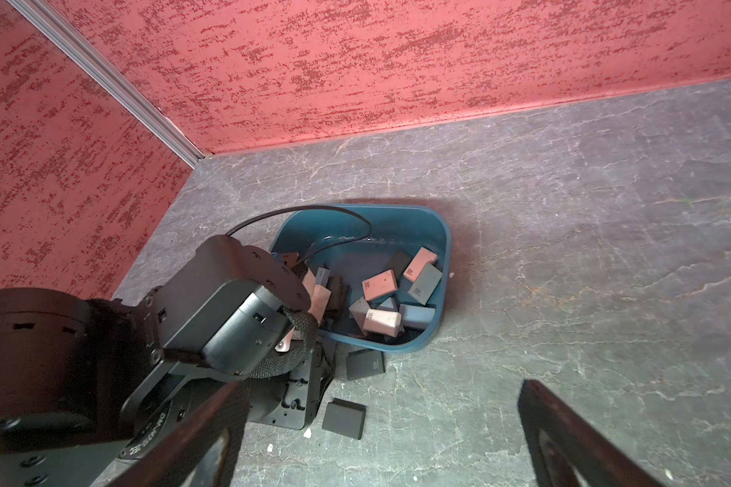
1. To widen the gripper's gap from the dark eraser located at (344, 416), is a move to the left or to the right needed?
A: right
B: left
A
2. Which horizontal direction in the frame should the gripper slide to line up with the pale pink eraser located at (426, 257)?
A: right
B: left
A
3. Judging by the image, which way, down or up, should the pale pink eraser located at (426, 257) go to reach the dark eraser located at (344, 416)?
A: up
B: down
B
